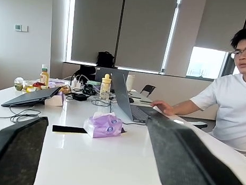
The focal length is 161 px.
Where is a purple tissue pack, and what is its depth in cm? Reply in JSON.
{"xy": [105, 125], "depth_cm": 57.8}
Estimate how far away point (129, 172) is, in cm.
41.0
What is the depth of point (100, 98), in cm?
122.7
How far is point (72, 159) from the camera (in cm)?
43.1
